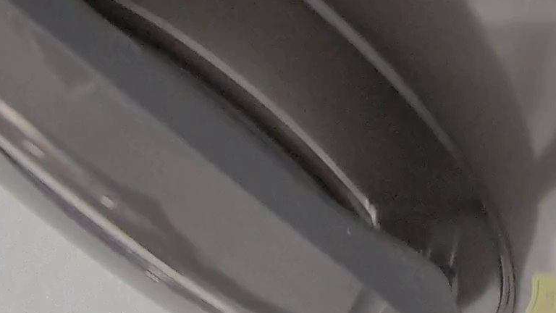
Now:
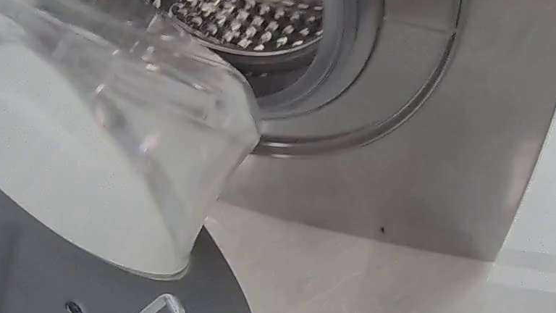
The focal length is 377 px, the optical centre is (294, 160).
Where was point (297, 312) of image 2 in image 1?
out of view
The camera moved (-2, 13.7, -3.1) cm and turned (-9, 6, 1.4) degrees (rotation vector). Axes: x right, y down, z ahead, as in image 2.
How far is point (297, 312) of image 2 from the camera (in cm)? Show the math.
Same point in image 1: out of view, so can't triangulate
Depth by eye: about 56.2 cm
